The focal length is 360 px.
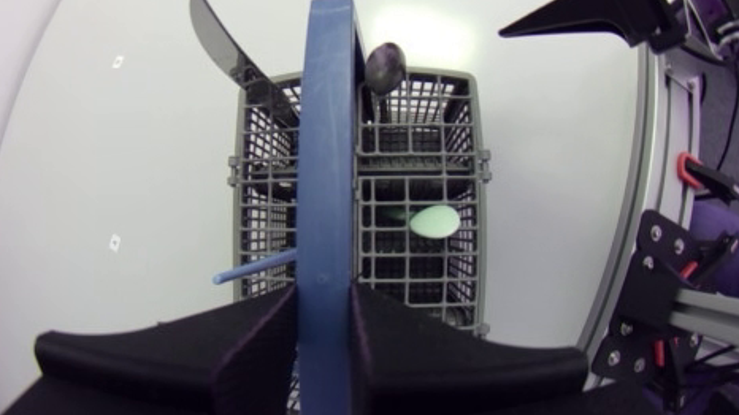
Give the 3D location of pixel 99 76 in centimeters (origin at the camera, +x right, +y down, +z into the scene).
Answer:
(-35.6, -17.5, 35.5)

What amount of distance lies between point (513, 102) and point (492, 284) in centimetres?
17.4

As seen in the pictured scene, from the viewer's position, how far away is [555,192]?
314 millimetres

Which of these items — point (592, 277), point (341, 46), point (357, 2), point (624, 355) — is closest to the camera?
point (341, 46)

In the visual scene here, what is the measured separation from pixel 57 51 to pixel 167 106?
11.67 inches

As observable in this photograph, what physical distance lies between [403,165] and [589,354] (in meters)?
0.258

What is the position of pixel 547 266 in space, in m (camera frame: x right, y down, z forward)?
(0.171, 0.057, 0.311)

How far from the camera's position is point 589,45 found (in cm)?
32.0

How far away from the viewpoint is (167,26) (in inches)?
13.84

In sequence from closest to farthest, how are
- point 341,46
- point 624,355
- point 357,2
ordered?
1. point 341,46
2. point 624,355
3. point 357,2

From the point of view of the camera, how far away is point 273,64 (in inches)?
13.32

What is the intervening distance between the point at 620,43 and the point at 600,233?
22.8 cm

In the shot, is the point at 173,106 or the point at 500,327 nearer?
the point at 500,327

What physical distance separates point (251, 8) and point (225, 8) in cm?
3.4

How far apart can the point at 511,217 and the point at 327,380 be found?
0.843 ft

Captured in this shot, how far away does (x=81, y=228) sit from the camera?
343 mm

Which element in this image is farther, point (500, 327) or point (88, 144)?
point (88, 144)

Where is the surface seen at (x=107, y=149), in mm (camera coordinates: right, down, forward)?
(-316, -70, 347)

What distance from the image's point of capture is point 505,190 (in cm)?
31.7

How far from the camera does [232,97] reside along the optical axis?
0.339 metres

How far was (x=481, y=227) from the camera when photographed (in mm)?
205

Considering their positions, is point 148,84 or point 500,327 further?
point 148,84

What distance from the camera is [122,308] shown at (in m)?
0.334
